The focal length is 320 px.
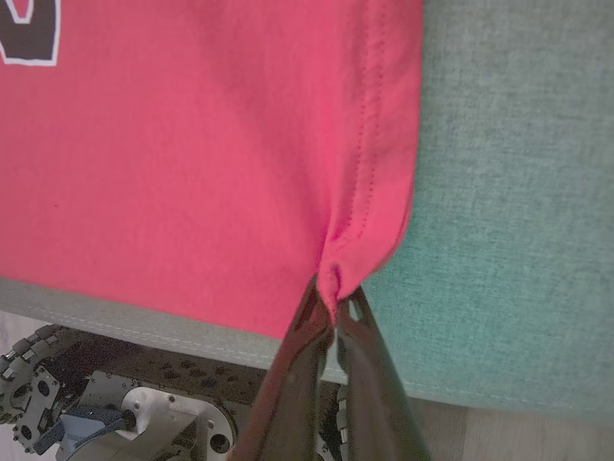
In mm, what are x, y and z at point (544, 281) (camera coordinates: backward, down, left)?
(-104, 18, -84)

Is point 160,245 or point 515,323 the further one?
point 160,245

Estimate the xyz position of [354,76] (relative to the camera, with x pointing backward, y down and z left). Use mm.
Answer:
(-100, -47, -15)

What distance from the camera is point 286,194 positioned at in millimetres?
119

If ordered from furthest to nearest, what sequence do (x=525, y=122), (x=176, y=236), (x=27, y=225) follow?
(x=27, y=225), (x=176, y=236), (x=525, y=122)

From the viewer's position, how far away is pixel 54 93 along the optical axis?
0.466 ft

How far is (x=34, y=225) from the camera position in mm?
170

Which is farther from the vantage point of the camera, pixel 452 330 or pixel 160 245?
pixel 160 245

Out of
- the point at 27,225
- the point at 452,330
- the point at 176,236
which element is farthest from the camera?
the point at 27,225

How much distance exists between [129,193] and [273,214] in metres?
0.068

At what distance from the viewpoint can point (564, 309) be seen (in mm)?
104

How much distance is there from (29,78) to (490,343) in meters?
0.224

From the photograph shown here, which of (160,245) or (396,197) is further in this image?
(160,245)

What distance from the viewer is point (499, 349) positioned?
11.5 cm

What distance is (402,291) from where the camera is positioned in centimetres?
12.1

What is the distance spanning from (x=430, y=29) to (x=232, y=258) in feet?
0.361

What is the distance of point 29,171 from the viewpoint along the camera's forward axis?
158mm

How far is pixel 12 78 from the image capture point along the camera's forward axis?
14.8 centimetres

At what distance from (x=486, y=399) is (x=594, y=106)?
0.372 ft

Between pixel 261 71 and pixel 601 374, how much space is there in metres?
0.166

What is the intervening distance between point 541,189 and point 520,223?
0.49 inches

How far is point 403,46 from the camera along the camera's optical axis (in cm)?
9.7

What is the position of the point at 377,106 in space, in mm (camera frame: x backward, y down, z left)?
(-101, -39, -22)
